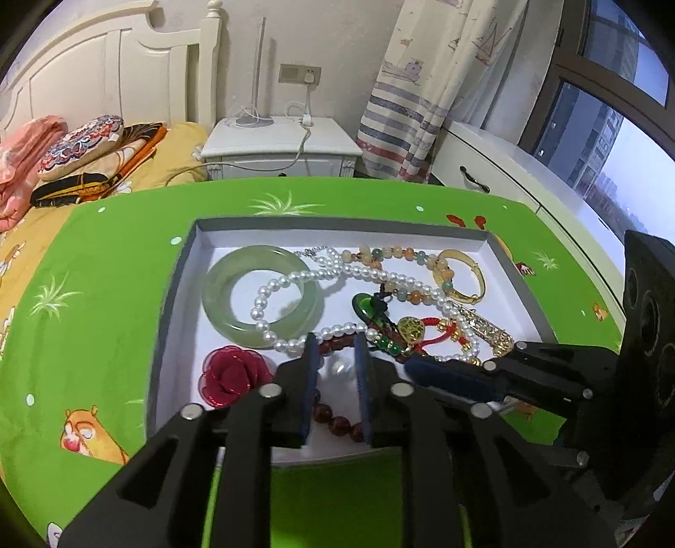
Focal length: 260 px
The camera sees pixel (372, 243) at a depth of 230 mm.
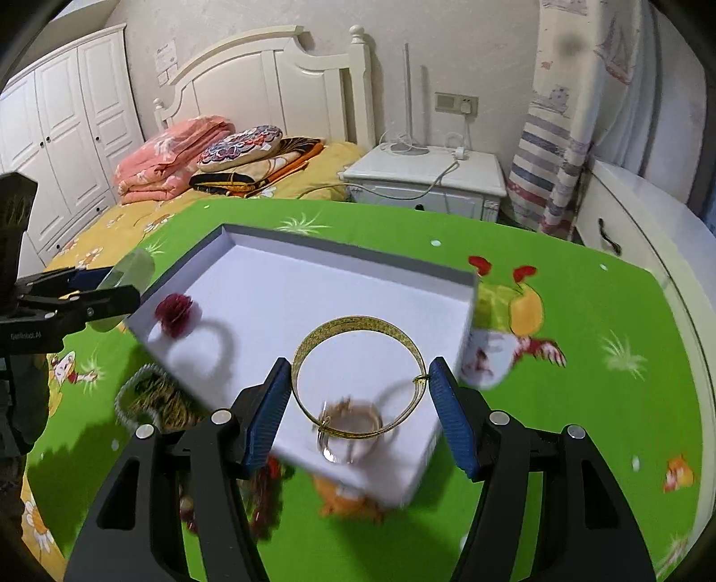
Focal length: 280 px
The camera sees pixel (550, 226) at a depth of 583 mm.
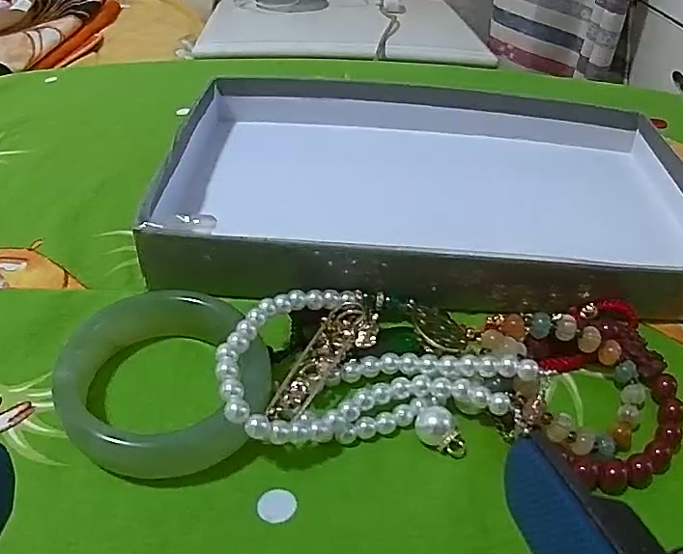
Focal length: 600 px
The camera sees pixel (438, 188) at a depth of 324 mm.
